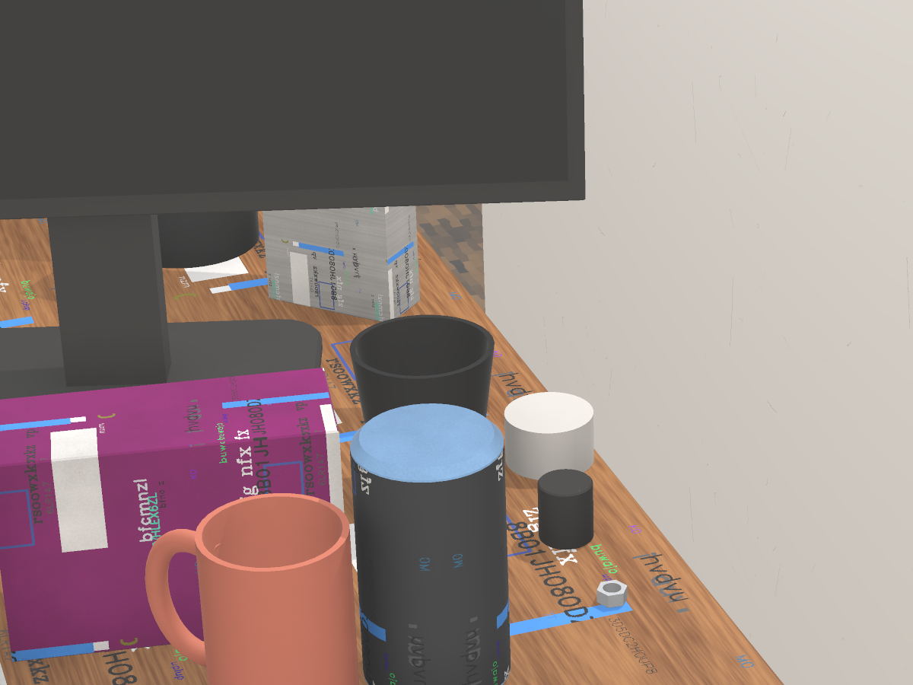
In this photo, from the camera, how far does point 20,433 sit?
1.14 meters

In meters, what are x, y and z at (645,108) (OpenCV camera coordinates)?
(0.128, -0.158, 1.709)

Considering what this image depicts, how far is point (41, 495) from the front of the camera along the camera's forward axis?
112.0cm

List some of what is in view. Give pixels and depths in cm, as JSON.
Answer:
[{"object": "can", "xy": [431, 547], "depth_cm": 106.7}, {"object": "cap", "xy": [548, 434], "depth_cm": 127.9}]

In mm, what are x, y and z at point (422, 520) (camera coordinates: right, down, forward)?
(-14, 75, 1061)

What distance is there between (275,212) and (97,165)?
0.18 meters

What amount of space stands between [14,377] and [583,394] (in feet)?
2.11

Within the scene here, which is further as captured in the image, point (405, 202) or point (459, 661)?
point (405, 202)

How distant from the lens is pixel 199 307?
1494 millimetres

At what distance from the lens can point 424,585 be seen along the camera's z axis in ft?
3.53

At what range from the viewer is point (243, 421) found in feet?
3.74

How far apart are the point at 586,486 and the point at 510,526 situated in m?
0.05

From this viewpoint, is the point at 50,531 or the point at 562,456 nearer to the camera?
the point at 50,531

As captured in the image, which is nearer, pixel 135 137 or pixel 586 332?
pixel 135 137

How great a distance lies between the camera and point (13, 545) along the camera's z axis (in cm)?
112.9

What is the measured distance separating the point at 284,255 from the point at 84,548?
38.1cm

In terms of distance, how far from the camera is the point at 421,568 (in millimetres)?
1072

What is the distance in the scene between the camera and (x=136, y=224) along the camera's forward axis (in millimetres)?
1342
